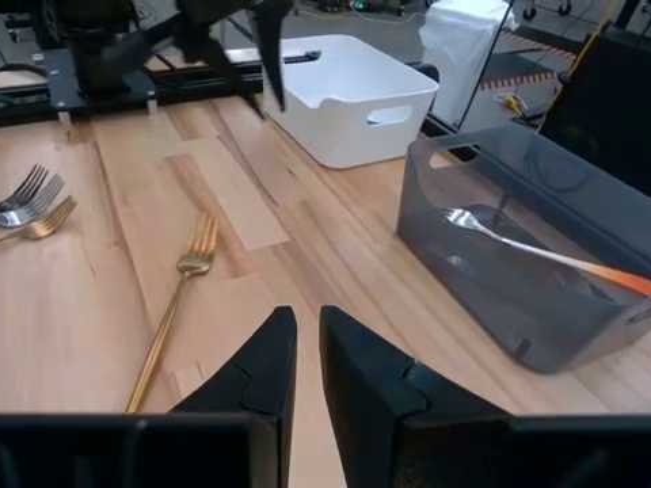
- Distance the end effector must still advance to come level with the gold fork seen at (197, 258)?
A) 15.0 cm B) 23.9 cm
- B) 23.9 cm
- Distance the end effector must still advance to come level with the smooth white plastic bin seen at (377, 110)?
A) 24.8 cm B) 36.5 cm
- B) 36.5 cm
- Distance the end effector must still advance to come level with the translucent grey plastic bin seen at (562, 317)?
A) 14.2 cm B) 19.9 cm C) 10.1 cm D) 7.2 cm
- A) 14.2 cm
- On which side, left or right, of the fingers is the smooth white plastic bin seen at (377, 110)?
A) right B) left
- A) right
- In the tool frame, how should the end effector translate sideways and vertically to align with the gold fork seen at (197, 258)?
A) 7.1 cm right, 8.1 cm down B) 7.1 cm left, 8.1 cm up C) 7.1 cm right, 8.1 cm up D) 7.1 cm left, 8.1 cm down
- D) 7.1 cm left, 8.1 cm down
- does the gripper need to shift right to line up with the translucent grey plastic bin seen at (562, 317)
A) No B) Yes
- B) Yes
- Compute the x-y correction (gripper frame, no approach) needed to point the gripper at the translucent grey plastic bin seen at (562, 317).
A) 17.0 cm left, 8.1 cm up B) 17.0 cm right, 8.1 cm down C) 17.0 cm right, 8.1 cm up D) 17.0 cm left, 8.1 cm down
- B) 17.0 cm right, 8.1 cm down
